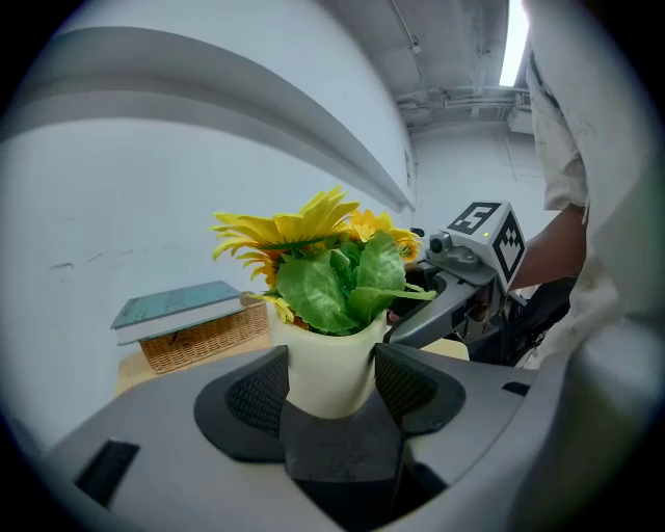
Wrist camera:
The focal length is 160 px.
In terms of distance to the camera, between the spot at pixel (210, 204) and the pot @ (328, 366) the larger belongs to the spot at pixel (210, 204).
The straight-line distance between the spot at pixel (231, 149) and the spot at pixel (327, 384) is 60 centimetres.
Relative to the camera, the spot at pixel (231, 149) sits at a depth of 36 centimetres.
